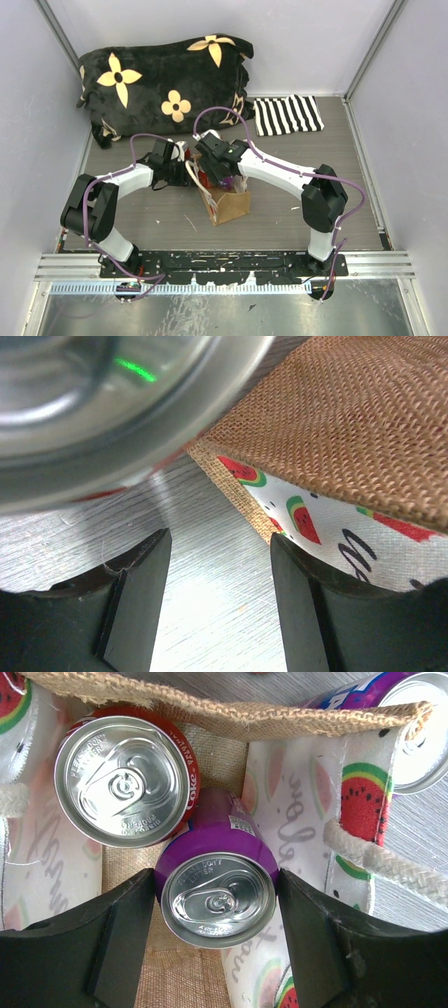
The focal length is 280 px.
Input: Is the red cola can at column 126, row 780 found on the right side of the jaws from the camera's view?
Output: No
